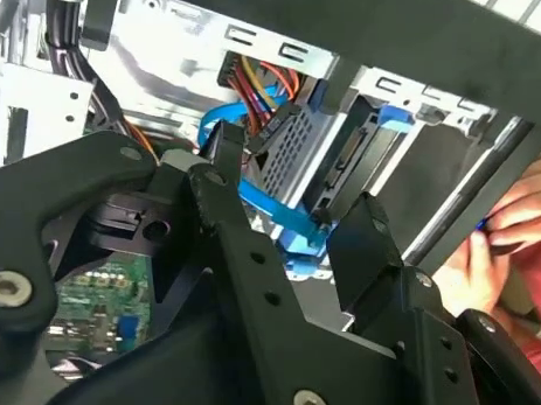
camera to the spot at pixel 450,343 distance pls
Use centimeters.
Depth: 9.7 centimeters.
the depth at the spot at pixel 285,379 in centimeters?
That's 6.7 centimeters.
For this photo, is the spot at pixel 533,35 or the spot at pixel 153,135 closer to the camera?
I'd say the spot at pixel 533,35.
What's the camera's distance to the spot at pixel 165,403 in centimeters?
Estimated at 6.4 centimeters.
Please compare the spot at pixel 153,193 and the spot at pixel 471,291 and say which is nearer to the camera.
Going with the spot at pixel 153,193.
